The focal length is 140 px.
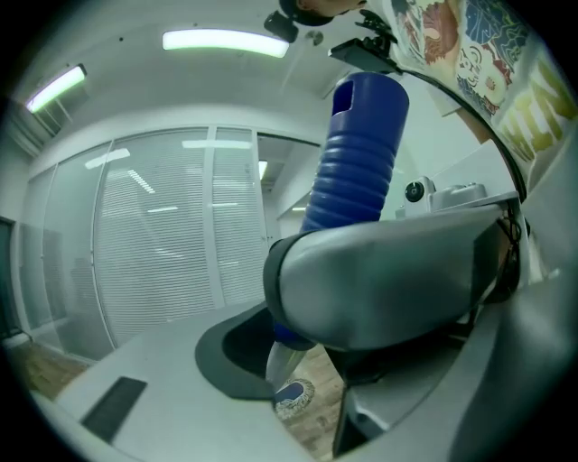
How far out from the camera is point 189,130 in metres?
1.029

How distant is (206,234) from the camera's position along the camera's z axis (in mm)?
1007

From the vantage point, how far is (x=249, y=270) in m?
1.114

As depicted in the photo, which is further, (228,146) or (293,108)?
(293,108)

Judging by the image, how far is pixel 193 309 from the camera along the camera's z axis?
0.866 meters

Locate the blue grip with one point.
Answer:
(358,153)

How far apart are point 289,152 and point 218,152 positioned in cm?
276.3

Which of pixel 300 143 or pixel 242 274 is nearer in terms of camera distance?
pixel 242 274

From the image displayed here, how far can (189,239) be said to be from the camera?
953mm

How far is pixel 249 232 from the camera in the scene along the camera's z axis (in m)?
1.166

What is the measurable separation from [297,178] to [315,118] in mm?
1675

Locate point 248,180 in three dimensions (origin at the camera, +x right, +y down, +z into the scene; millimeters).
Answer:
(-426, -485, 1228)

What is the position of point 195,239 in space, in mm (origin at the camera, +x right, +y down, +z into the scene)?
(-799, 68, 975)

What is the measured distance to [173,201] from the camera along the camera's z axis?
0.931 meters

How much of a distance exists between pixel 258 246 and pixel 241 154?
94.7 centimetres

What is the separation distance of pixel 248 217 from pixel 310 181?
2.105 meters

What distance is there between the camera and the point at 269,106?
144.4 cm

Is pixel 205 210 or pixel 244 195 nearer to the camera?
pixel 205 210
